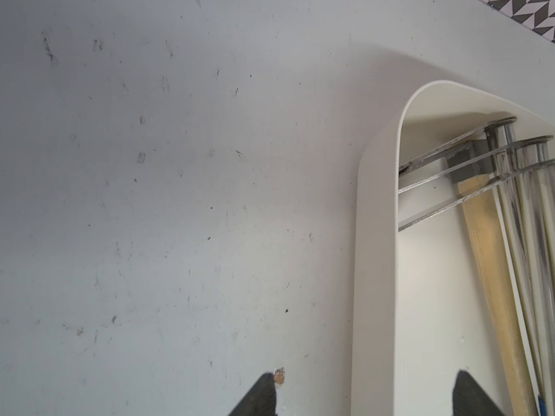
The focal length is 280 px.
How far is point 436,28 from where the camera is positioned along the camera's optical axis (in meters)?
0.310

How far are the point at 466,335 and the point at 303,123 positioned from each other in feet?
0.826

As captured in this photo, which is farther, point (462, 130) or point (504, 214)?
point (462, 130)

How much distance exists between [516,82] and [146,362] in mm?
512

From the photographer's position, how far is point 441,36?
12.23 inches

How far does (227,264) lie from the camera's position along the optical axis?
0.215m

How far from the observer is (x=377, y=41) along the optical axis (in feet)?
0.920

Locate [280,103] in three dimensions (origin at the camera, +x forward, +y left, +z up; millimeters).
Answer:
(242, -5, 82)

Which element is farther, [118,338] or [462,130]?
[462,130]

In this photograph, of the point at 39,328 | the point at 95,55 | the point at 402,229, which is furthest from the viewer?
the point at 402,229

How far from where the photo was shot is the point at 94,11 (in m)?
0.220

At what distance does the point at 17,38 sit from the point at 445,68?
0.369 meters

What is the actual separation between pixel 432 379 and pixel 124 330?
248 millimetres

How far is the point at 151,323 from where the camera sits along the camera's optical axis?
200mm

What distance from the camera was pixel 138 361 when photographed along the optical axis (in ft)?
0.641

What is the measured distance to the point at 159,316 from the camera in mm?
201

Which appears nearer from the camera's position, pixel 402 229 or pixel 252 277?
pixel 252 277

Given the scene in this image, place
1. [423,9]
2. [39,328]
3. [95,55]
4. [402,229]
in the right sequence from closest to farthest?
[39,328], [95,55], [402,229], [423,9]

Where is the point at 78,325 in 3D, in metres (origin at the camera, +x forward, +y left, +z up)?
(0.193, 0.111, -0.063)

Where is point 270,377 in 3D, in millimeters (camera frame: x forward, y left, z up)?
(97, 1, -53)

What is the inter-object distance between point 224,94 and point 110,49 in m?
0.073

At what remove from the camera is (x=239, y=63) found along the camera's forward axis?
239 millimetres

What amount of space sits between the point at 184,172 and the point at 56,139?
7.0 centimetres
